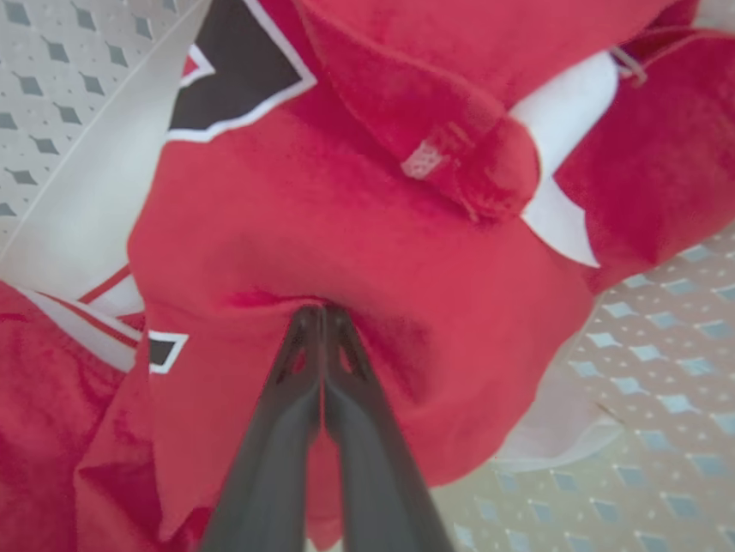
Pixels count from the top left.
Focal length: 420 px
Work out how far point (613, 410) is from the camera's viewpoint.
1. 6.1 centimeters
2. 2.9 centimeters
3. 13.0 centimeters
3

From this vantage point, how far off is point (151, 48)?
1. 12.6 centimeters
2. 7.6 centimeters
1

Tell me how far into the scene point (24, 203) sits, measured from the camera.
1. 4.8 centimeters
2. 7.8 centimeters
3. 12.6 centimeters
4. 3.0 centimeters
3

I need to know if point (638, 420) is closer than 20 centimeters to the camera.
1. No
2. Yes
2

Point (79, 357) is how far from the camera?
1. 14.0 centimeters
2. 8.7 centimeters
1

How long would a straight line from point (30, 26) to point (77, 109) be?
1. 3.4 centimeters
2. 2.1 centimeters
1

